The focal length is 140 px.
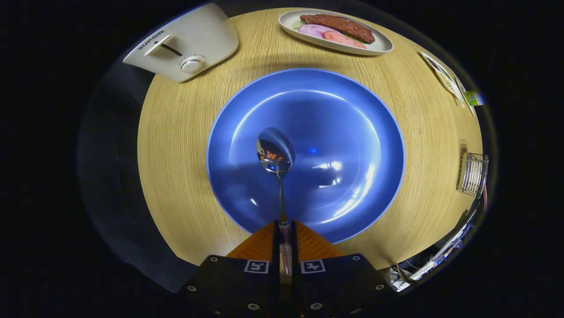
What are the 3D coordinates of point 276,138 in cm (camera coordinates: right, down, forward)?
(-1.0, -3.1, 14.6)

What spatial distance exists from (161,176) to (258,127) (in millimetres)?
219

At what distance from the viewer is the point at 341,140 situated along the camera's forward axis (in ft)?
0.484

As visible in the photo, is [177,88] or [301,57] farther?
[177,88]

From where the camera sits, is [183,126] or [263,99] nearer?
[263,99]

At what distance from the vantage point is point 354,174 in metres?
0.150

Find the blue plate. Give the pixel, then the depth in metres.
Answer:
[353,132], 0.144 metres

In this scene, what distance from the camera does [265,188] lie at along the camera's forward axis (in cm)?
16.4

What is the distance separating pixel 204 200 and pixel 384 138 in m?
0.259

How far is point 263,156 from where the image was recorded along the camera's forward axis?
0.143 metres

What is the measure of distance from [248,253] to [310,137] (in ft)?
0.447

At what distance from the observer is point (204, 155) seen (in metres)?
0.176

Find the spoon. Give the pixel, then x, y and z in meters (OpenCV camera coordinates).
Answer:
(276, 160), at (-0.009, -0.005, 0.140)

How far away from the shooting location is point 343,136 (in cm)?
14.6

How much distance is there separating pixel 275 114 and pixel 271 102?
1.6cm

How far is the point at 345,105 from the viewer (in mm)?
138

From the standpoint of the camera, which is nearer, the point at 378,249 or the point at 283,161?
the point at 283,161

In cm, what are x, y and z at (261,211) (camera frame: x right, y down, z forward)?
(-2.9, 6.5, 16.4)

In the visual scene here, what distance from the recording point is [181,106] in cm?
17.2

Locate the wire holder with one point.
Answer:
(473,174)
